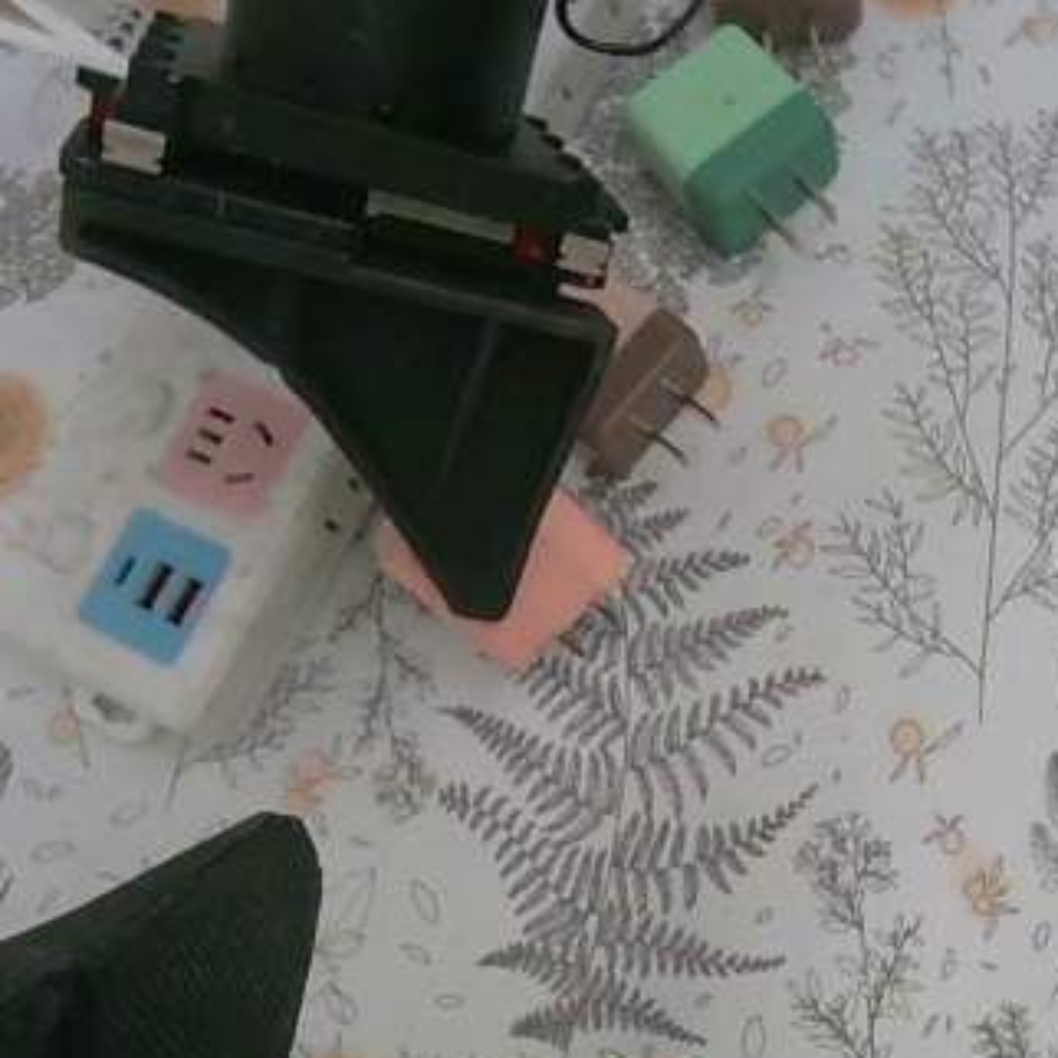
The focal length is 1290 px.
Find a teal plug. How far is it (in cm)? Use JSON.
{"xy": [727, 126], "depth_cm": 33.7}
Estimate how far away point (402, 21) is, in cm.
21.8
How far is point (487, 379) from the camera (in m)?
0.258
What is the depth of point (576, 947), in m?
0.328
